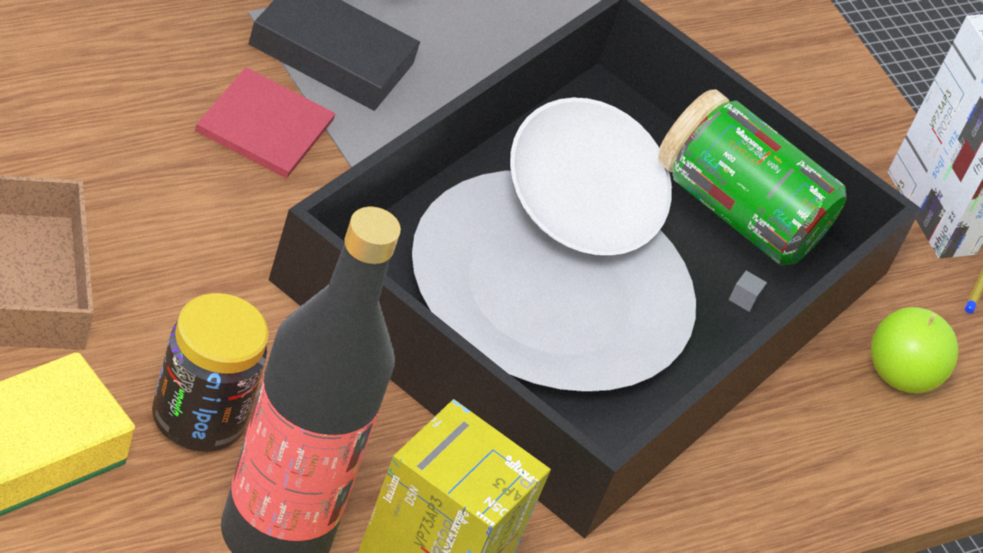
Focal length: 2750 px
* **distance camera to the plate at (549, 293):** 2.04 m
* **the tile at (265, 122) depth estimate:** 2.08 m
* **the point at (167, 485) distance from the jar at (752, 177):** 0.50 m
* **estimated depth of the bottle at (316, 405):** 1.69 m
